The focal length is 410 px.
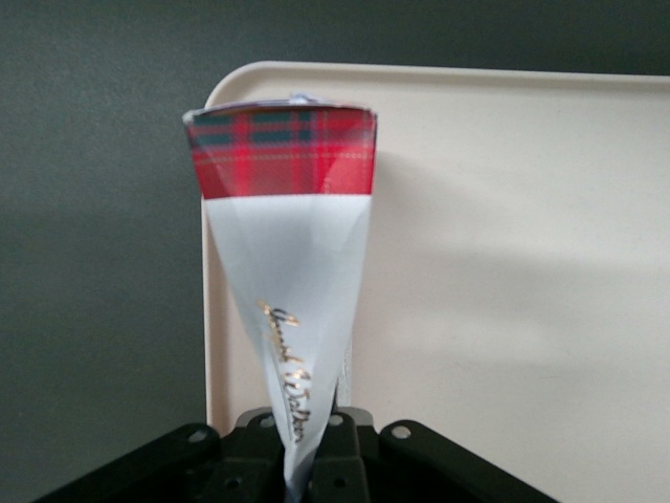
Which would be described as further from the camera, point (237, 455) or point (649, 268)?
point (649, 268)

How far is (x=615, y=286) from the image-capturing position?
0.741ft

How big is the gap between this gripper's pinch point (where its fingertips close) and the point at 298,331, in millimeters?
76

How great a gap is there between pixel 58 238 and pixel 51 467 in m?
0.139

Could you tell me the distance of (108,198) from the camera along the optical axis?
0.218 meters

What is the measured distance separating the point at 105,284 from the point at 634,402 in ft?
1.026

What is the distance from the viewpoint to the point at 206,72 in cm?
20.9

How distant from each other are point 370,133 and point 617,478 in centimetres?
27.6

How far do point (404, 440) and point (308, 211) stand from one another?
0.209 feet

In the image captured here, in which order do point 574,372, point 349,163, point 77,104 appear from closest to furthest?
1. point 349,163
2. point 77,104
3. point 574,372

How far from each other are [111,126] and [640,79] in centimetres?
27.2

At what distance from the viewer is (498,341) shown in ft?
0.755

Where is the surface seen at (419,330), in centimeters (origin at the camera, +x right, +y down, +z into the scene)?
(4.6, 4.1, 22.9)

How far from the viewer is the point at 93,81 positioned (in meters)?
0.209

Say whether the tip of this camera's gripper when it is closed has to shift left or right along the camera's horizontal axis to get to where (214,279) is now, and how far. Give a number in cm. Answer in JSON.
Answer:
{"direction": "left", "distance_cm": 5.5}

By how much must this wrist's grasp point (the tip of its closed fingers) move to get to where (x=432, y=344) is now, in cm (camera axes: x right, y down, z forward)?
(6.6, -0.3, 6.7)

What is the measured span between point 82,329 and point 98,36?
15.7cm

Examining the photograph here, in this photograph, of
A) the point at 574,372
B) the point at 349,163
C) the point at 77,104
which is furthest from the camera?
the point at 574,372

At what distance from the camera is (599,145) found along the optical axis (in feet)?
0.700

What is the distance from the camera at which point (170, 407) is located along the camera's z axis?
0.782 ft

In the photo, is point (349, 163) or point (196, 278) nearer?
point (349, 163)

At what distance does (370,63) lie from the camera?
210 millimetres

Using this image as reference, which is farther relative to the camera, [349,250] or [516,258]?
[516,258]

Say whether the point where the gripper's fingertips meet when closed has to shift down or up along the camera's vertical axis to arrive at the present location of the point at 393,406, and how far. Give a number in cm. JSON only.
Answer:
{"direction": "down", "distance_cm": 3.4}

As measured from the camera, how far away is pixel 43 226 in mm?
220

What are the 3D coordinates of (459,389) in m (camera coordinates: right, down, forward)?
(0.070, 0.077, 0.235)

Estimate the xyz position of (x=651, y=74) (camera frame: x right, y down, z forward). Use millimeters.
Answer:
(162, -94, 209)
